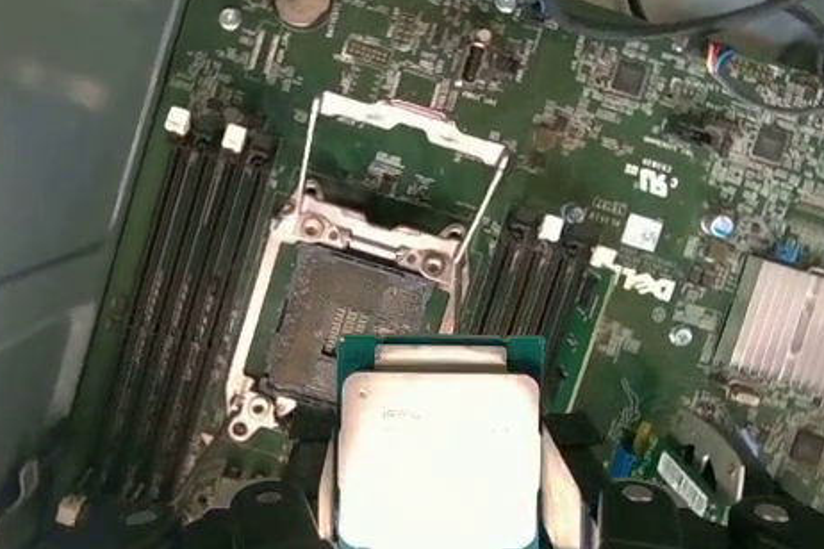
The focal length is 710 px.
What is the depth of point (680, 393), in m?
0.271
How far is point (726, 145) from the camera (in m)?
0.265
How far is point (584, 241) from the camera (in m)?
0.252
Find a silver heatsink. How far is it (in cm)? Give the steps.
Location: (798, 323)
Endpoints: (776, 384), (813, 272)
Size in pixels = sqrt((813 - 776)^2 + (384 - 272)^2) = 118 px
Real size ≈ 4.4 cm
Depth = focal length * real size / size in pixels = 710 * 4.4 / 118 = 26.5 cm
